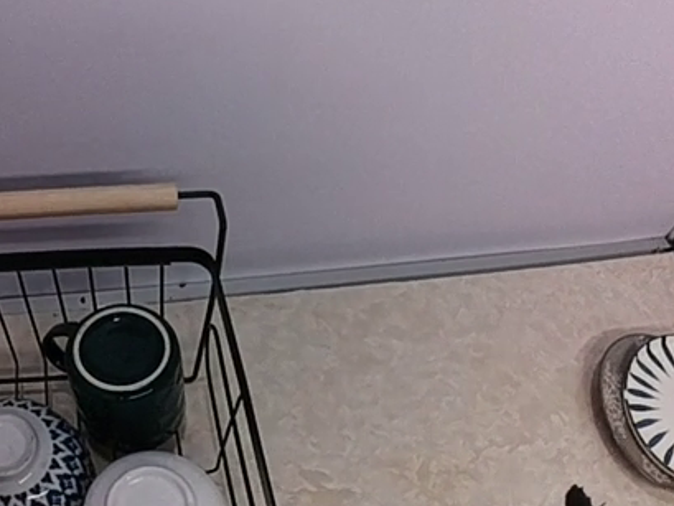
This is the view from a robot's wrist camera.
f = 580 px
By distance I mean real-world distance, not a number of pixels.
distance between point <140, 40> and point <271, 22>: 3.8 inches
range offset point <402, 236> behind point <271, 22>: 9.4 inches
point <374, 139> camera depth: 20.5 inches
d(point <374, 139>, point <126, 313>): 10.5 inches
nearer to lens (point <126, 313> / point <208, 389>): point <126, 313>
